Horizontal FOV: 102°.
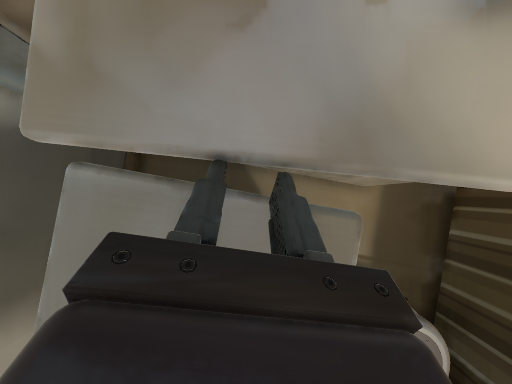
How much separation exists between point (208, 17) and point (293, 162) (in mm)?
114

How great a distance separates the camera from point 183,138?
13.8cm

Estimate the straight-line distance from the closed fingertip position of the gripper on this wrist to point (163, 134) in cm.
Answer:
6.7

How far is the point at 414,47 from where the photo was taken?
139 millimetres

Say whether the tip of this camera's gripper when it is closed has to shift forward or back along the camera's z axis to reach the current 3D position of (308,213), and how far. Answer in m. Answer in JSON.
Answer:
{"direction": "back", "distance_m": 0.042}

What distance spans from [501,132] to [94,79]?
0.904 feet

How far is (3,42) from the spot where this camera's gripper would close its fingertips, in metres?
0.282

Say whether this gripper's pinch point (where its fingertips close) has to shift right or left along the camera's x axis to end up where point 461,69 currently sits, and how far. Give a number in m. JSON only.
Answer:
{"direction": "right", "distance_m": 0.143}

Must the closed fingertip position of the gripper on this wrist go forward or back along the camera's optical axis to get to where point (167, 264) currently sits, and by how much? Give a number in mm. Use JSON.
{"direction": "back", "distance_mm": 96}

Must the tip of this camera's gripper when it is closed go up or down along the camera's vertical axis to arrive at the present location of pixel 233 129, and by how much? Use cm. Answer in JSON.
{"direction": "up", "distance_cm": 3.5}

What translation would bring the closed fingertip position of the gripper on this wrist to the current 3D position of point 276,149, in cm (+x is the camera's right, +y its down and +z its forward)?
(1.9, -2.2, -1.5)

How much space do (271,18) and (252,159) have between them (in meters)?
0.096

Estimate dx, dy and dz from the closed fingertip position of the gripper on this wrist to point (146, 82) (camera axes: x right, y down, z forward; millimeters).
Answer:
(-69, -67, -14)

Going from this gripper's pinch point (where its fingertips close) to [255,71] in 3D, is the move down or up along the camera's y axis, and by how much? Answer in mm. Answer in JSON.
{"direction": "up", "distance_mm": 74}

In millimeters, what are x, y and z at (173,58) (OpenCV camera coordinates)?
(-56, -90, 139)

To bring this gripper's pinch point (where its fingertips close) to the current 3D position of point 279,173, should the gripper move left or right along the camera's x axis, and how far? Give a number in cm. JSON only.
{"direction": "right", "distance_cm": 2.1}

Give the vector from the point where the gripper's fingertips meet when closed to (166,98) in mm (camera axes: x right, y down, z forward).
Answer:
(-55, -56, -14)

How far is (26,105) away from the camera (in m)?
0.139

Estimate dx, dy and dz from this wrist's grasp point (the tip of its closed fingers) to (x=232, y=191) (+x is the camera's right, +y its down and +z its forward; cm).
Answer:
(-2.3, 0.6, 8.9)

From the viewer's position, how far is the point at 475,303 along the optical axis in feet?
1.844
